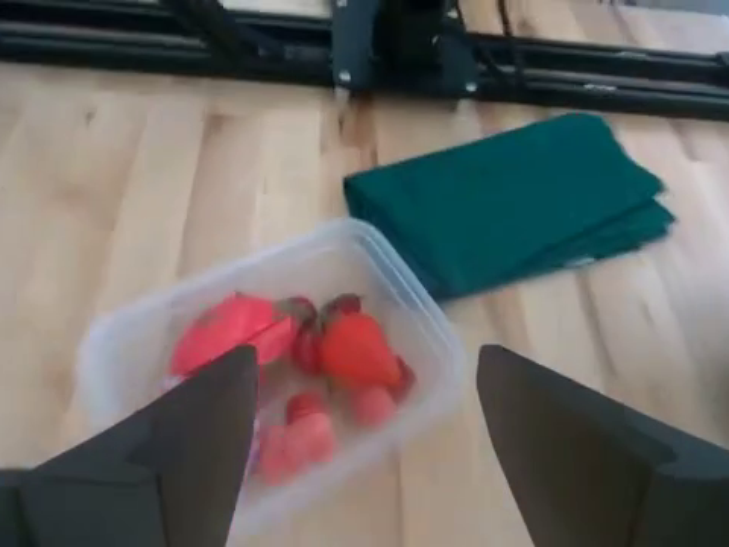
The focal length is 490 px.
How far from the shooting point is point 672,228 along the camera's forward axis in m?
0.403

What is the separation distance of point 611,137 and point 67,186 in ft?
1.392

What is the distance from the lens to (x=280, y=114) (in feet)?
1.316

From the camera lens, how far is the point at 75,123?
36.3cm

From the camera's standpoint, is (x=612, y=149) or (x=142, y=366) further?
(x=612, y=149)

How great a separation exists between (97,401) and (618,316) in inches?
12.84

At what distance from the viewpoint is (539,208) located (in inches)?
14.52

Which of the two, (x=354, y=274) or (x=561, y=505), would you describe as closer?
(x=561, y=505)

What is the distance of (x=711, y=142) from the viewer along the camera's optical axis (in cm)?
47.0

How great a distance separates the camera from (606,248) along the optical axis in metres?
0.371

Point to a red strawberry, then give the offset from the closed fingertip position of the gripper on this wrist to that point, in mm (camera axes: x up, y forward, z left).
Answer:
(356, 348), offset (-20, 149, 7)

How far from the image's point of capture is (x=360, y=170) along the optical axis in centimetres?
38.1

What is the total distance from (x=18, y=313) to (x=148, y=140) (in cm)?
15.8

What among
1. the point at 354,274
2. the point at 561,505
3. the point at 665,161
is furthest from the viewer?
the point at 665,161

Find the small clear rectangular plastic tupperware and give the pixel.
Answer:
[107, 357]

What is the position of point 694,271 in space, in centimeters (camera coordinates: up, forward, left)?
(0.2, 38.3, -24.5)

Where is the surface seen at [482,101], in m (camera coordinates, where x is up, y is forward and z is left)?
(0.153, 0.447, -0.104)

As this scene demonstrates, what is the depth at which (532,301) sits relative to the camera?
34.4 cm

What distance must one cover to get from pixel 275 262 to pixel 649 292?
0.269m
